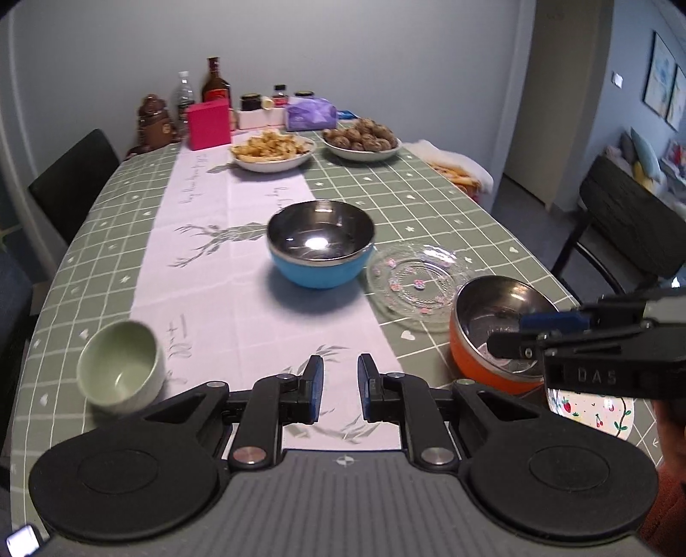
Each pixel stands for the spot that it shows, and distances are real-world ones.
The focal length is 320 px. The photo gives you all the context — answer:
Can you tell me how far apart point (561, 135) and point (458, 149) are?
4.465ft

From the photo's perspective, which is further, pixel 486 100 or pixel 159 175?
pixel 486 100

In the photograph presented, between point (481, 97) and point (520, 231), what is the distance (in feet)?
3.42

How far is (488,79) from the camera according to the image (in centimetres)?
113.9

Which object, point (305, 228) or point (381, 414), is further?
point (305, 228)

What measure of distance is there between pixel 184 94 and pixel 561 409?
117.8cm

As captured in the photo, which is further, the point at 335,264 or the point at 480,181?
the point at 480,181

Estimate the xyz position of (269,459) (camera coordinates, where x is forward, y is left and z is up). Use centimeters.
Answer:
(5.9, 1.6, -3.6)

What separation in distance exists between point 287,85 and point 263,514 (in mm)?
1176

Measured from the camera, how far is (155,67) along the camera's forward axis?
28.30 inches

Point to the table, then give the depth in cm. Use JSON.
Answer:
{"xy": [428, 188], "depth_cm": 61.5}

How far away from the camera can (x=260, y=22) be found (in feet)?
2.46

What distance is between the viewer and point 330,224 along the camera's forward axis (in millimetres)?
417

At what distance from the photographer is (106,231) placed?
479 mm

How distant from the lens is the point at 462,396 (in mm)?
86

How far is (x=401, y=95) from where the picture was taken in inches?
43.44

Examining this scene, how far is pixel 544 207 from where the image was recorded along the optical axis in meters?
2.26

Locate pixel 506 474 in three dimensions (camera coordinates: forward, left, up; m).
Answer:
(0.049, -0.032, -0.037)
